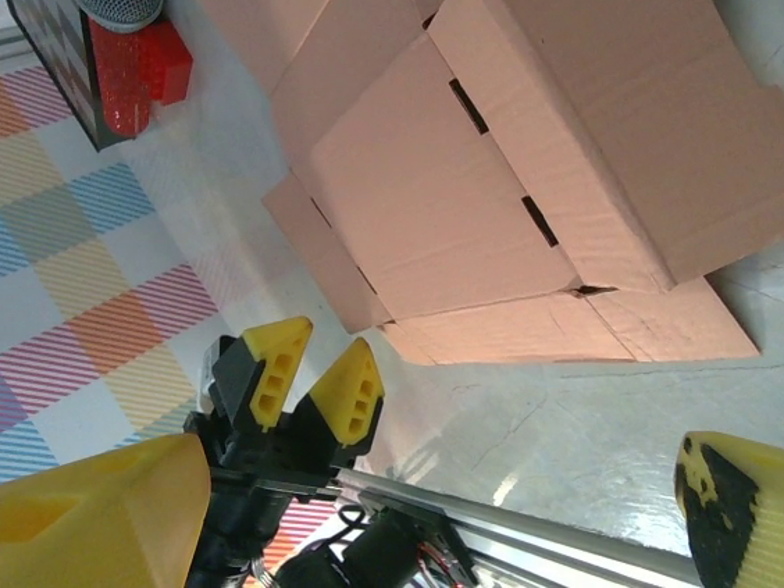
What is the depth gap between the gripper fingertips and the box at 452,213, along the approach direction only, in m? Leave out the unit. 0.134
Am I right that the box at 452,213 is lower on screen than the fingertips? no
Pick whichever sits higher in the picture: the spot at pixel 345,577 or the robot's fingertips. the robot's fingertips
